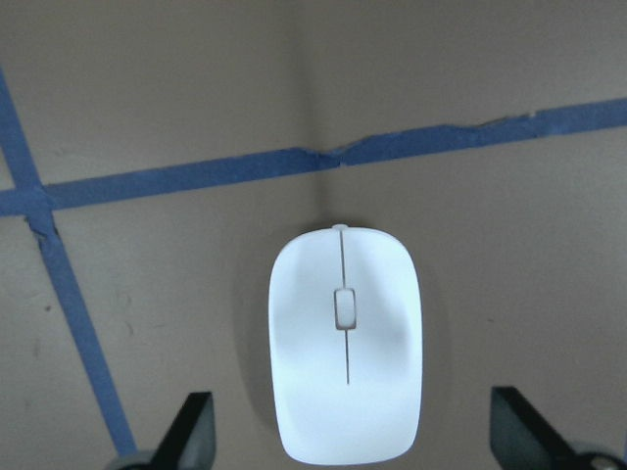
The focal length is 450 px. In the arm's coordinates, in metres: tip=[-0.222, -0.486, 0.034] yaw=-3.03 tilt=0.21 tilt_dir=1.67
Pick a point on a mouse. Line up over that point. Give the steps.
Mouse: at (345, 313)
Going straight down, the gripper lands at: (346, 364)
Gap right in the image ≈ 0.000 m
Gap up in the image ≈ 0.023 m
Image right, in the arm's axes = (cos(yaw), sin(yaw)) = (cos(-3.03), sin(-3.03)) = (-0.994, -0.111)
Image up, in the arm's axes = (-sin(yaw), cos(yaw)) = (0.111, -0.994)
Move = gap right × image right + gap up × image up = 0.000 × (-0.994, -0.111) + 0.023 × (0.111, -0.994) = (0.003, -0.023) m
Target = tip + move = (-0.222, -0.486) + (0.003, -0.023) = (-0.219, -0.509) m
Distance to move = √(0.003² + (-0.023)²) = 0.023 m
Lined up before the move (within 0.02 m)? 0.023 ≥ 0.02, so no
